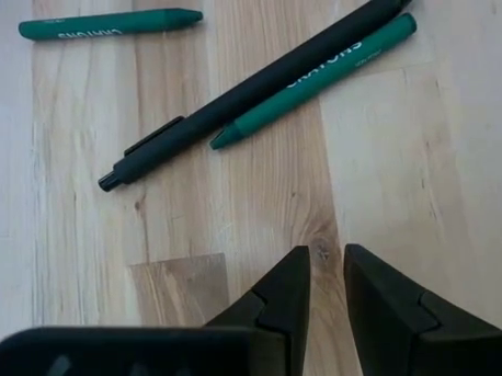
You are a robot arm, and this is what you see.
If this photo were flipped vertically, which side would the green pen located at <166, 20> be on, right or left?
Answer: Left
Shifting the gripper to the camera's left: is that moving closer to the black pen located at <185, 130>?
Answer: Yes
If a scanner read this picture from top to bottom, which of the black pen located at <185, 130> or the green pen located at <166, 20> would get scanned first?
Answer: The green pen
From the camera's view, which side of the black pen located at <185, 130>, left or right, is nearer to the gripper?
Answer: Right
